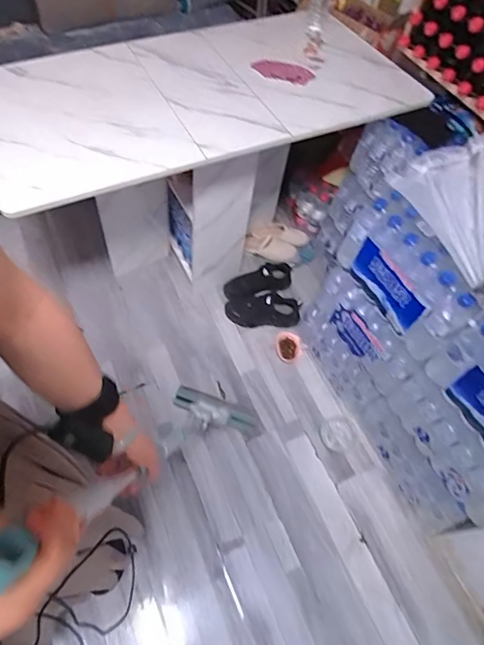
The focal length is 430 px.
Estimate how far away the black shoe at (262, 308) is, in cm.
154.9
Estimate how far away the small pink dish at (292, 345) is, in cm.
148.9
